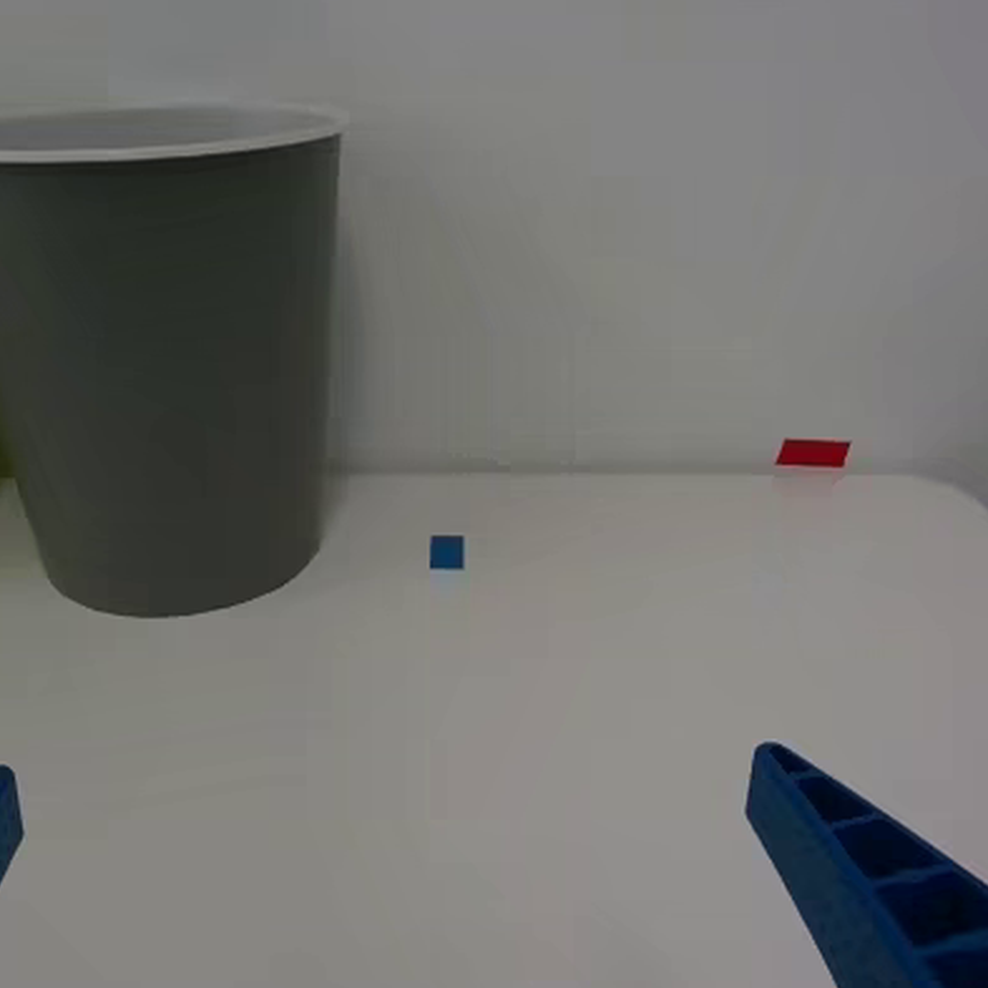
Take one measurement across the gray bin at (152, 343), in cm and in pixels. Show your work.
Physical size: about 28.0 cm
Edge pixels: (120, 111), (120, 612)
Apparent size = 612 - 111 = 501 px
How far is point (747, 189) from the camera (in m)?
0.57
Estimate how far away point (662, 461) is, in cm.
65.2
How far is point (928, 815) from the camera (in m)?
0.38
